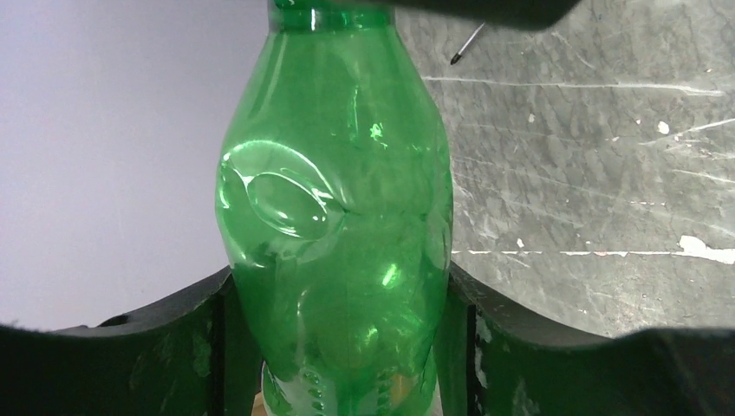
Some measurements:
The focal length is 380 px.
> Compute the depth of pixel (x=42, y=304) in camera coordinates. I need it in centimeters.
The depth is 51.1 cm.
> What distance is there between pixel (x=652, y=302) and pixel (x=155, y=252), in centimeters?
It's about 62.6 cm.
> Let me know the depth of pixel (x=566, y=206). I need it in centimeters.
30.5 cm from the camera.
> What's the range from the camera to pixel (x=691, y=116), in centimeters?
Maybe 23.2 cm.
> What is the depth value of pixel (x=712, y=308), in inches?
That's 9.4 in.
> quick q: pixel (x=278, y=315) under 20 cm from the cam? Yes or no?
yes
